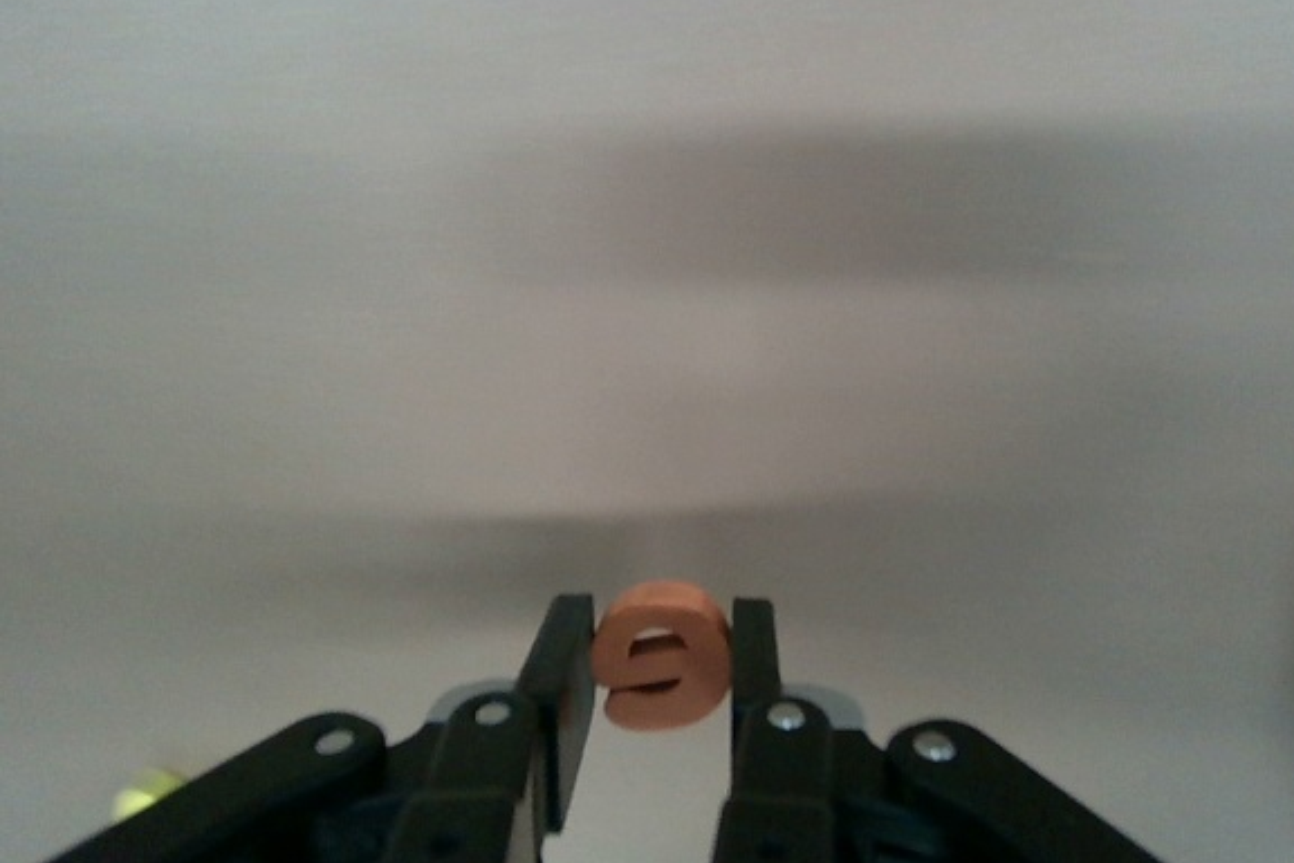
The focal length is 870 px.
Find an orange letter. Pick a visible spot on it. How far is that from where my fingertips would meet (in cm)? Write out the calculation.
Where the fingertips would meet: pixel (666, 651), depth ~ 16.4 cm
Orange letter: pixel (660, 644), depth ~ 15.2 cm
Forward = object depth - fingertip depth = 15.2 - 16.4 = -1.2 cm
Right of the fingertips ~ 0.0 cm
Down from the fingertips ~ -0.6 cm
Distance = sqrt(forward**2 + right**2 + down**2) = sqrt((-1.2)**2 + 0.0**2 + (-0.6)**2) = 1.3 cm
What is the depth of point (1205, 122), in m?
0.177
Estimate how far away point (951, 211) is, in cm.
18.0
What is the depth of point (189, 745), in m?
0.214
